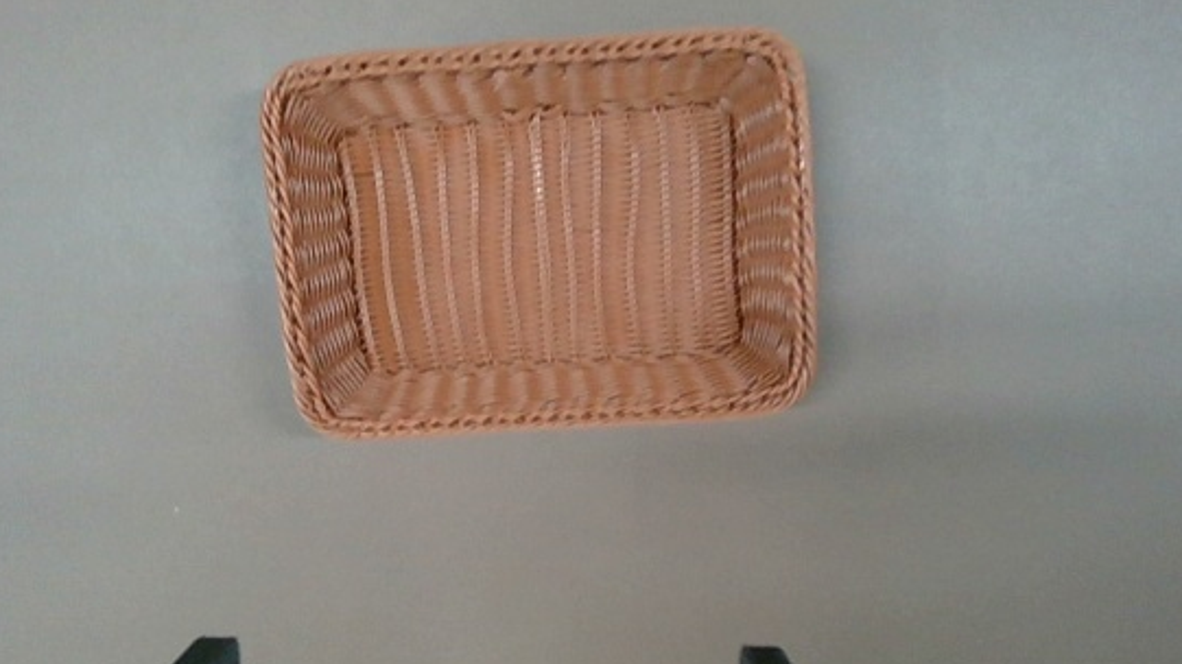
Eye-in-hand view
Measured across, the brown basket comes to 245mm.
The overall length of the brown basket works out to 343mm.
